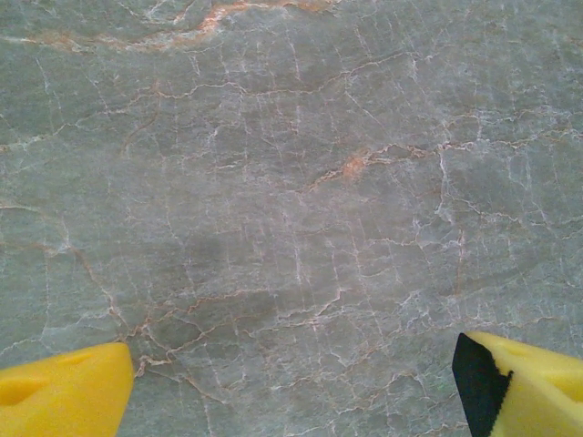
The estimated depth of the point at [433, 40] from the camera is 9.2 inches.
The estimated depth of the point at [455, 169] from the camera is 9.0 inches.
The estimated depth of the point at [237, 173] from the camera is 7.5 inches.
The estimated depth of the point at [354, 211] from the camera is 8.1 inches.
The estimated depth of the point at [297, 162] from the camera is 7.9 inches.
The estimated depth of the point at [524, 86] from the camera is 9.9 inches.
